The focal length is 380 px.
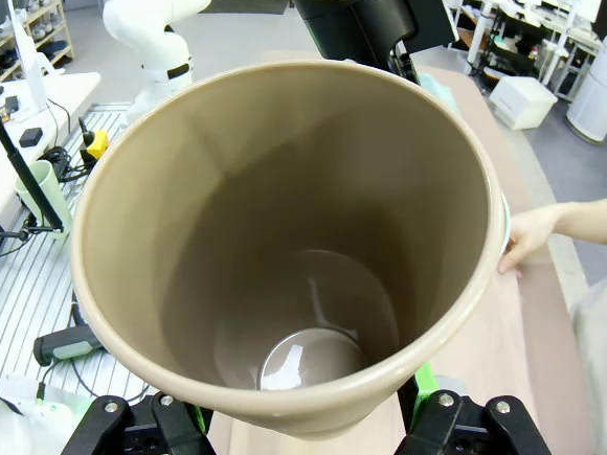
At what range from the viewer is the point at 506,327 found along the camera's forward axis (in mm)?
466

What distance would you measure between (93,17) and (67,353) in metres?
4.45

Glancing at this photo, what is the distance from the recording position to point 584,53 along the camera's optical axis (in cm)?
240.5

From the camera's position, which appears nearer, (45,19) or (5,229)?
(5,229)

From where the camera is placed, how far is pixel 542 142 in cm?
231.1

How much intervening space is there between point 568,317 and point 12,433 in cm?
77.7

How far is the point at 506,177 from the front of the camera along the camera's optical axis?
0.67m

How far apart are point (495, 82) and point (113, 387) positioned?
322.6 cm

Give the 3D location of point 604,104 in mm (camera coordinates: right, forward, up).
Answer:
(2309, 2157, 966)

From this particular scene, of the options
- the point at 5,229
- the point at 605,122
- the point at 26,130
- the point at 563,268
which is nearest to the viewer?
the point at 5,229

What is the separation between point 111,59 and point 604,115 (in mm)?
4022

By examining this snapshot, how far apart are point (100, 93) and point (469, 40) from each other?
3001mm

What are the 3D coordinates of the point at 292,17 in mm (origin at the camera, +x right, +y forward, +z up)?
(-105, 3307, 2042)

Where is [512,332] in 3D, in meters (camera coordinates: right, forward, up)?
(0.292, 0.462, -0.144)

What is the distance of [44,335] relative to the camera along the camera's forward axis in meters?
0.56

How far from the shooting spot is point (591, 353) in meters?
0.42

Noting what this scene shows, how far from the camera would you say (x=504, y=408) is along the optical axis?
0.08 m

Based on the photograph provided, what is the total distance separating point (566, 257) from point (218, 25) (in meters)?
3.28

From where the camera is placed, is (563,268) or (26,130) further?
(563,268)

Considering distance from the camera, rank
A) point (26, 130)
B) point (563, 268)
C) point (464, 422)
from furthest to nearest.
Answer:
point (563, 268) → point (26, 130) → point (464, 422)

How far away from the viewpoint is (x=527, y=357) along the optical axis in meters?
0.44

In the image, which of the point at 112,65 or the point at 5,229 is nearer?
the point at 5,229

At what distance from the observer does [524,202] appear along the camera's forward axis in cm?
62.9
